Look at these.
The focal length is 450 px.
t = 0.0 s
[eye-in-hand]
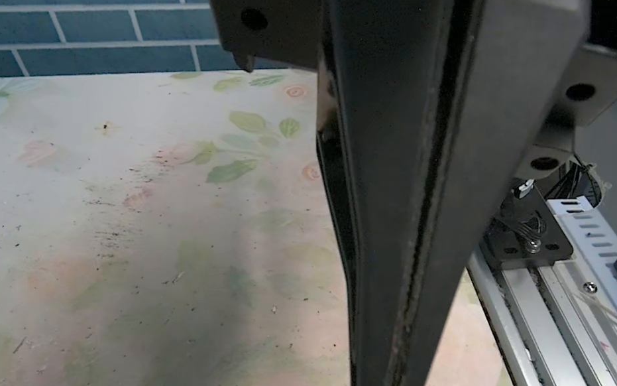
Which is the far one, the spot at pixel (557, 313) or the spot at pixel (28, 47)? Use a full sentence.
Of the spot at pixel (557, 313) and the spot at pixel (28, 47), the one sitting further away is the spot at pixel (28, 47).
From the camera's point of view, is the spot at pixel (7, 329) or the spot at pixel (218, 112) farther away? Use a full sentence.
Depth comparison of the spot at pixel (218, 112) and the spot at pixel (7, 329): the farther is the spot at pixel (218, 112).
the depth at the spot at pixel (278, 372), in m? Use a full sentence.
The distance between the camera and the spot at pixel (278, 372) comes out to 0.274 meters.
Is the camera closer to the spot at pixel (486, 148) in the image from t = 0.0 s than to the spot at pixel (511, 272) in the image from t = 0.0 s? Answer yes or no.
yes
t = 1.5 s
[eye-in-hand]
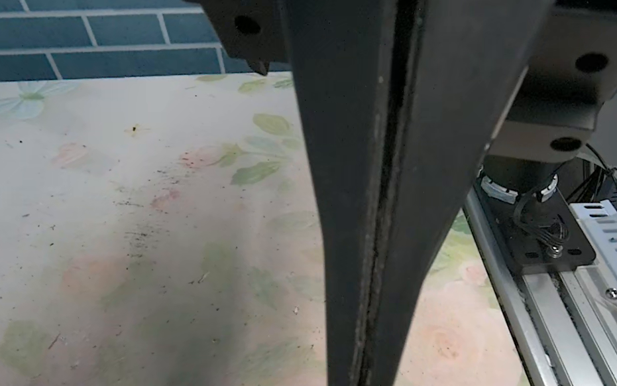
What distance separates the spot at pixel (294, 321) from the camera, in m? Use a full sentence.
The camera is separated from the spot at pixel (294, 321) by 0.310 meters.
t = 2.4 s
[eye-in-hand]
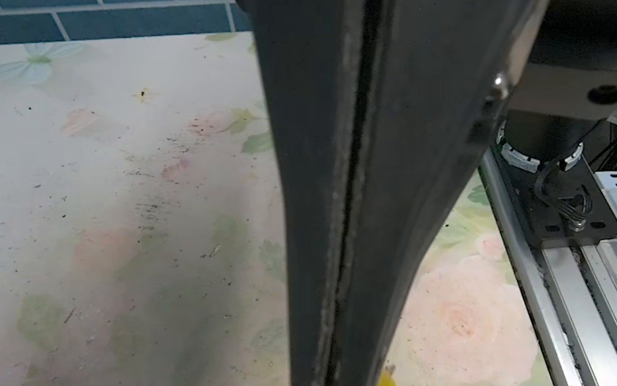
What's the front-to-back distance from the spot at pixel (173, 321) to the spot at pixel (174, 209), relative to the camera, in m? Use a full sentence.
The additional distance from the camera to the spot at pixel (174, 209), beyond the spot at pixel (173, 321), is 0.077 meters.
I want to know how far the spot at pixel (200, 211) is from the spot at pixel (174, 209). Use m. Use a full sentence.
The estimated distance from the spot at pixel (174, 209) to the spot at pixel (200, 211) is 0.022 meters.
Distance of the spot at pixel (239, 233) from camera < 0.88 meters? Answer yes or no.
yes
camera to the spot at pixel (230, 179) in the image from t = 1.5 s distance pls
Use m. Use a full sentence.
The depth of the spot at pixel (230, 179) in the image from t = 1.5 s is 0.437 meters.
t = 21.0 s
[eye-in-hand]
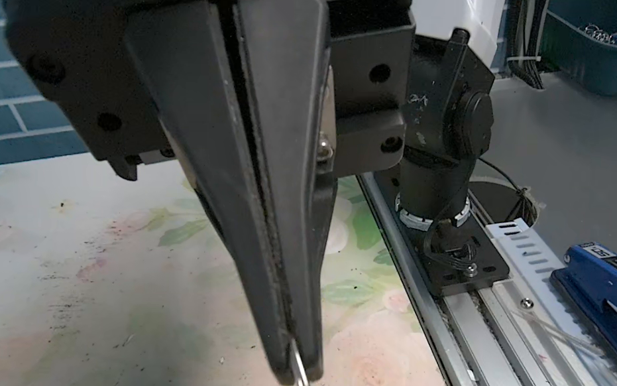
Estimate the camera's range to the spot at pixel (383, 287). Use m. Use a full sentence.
As far as I can tell, the spot at pixel (383, 287) is 0.362 meters from the camera.
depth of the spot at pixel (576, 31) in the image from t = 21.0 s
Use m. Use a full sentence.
The distance between the lens and the spot at pixel (576, 31) in the image from t = 21.0 s is 0.627 meters.
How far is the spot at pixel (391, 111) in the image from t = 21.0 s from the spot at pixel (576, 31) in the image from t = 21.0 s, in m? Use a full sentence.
The distance of the spot at pixel (391, 111) in the image from t = 21.0 s from the spot at pixel (576, 31) in the image from t = 21.0 s is about 0.627 meters.
